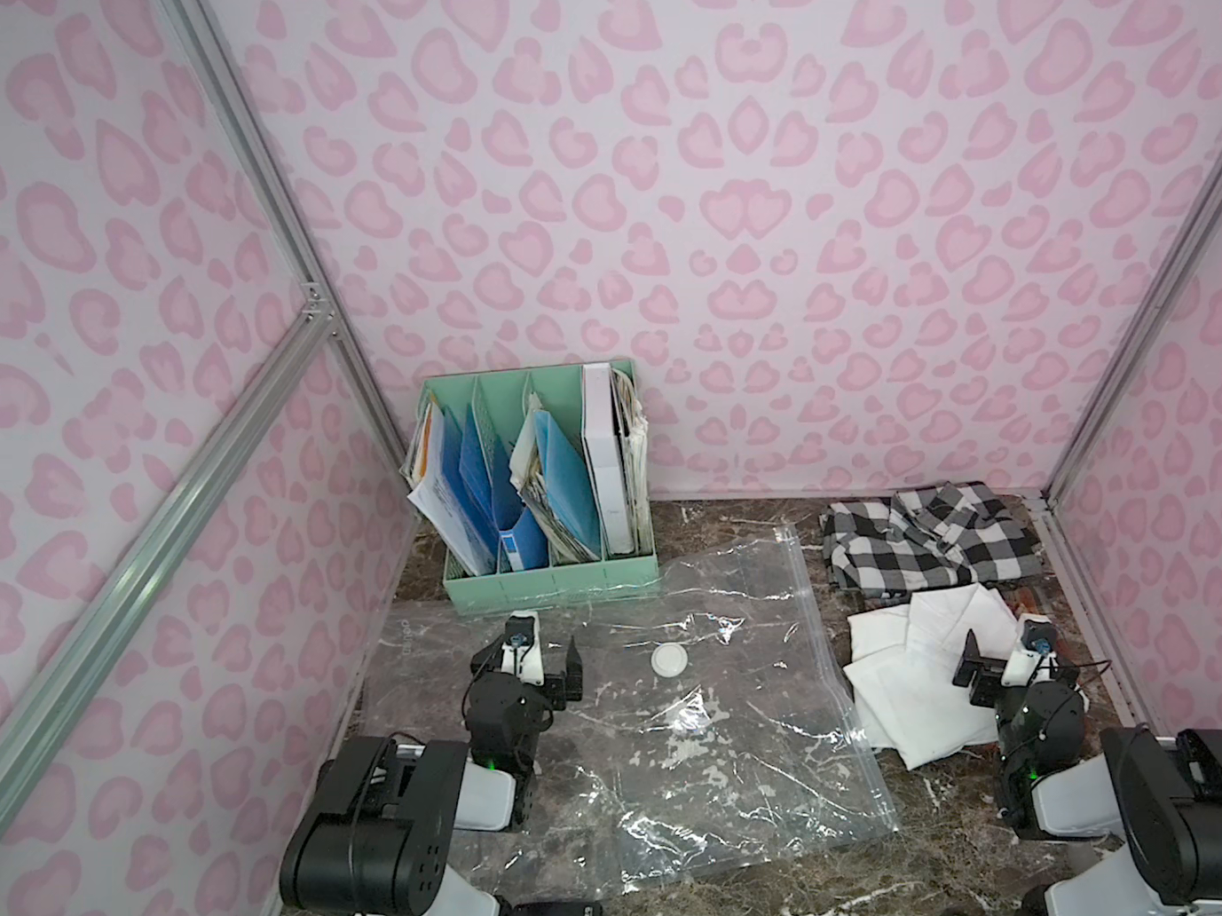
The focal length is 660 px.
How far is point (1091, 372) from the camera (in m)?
1.075
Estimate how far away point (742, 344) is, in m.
1.047
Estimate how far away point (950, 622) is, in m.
0.981
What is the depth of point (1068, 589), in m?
1.123
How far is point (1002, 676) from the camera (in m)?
0.818
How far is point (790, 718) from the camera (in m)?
0.962
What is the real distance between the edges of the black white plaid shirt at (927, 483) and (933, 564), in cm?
16.8
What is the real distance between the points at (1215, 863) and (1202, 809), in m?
0.038
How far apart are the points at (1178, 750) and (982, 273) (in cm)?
70.1
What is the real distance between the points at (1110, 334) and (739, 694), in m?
0.795
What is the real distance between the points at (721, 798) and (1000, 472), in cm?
80.2
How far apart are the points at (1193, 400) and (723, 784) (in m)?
0.848
